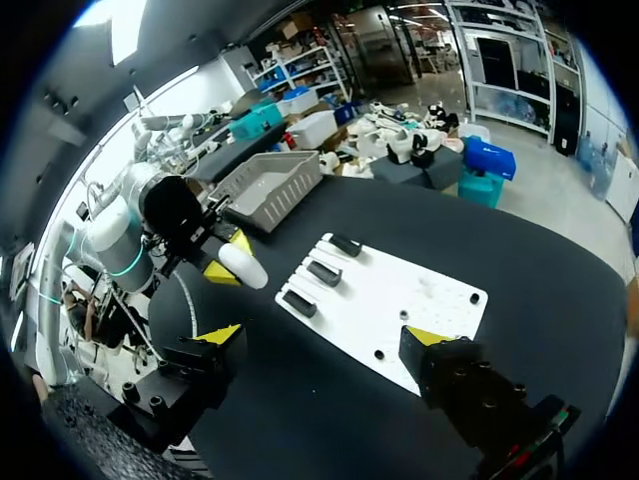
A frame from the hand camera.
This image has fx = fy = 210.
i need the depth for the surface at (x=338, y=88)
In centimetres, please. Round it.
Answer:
282
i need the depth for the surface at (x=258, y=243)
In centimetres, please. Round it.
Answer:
48
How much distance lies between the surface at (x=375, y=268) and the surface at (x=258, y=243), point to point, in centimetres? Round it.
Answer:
29
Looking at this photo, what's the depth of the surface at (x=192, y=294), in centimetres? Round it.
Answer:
46
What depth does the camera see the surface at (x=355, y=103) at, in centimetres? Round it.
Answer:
283
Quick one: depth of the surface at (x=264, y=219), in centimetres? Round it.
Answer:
46
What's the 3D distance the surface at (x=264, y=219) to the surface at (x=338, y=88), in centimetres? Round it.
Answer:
363
